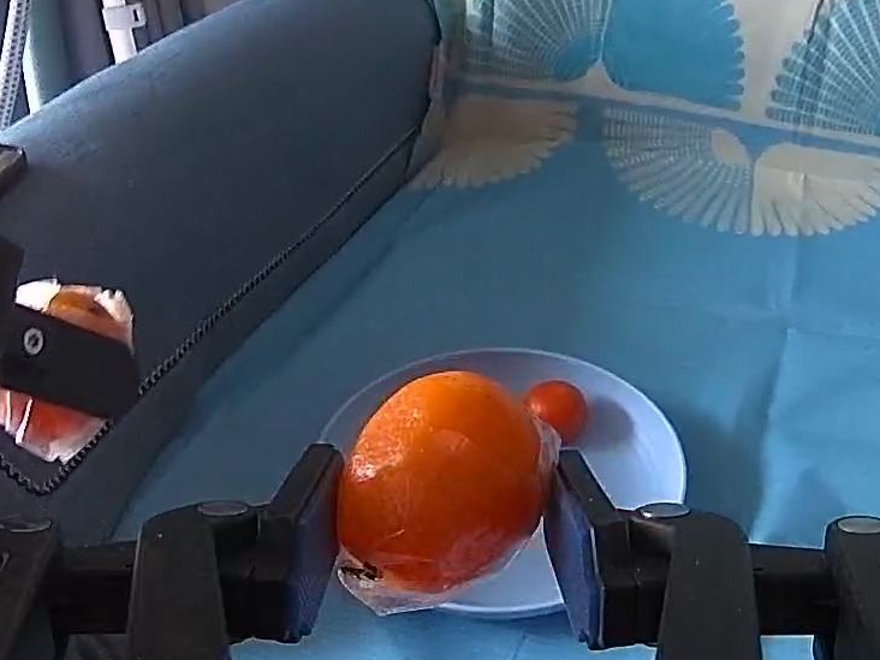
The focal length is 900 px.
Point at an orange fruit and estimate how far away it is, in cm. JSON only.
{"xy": [443, 481], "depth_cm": 12.3}
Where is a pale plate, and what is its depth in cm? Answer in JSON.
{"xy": [630, 443], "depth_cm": 48.6}
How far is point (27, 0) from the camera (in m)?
0.821
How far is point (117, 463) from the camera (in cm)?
45.6
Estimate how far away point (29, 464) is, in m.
0.400
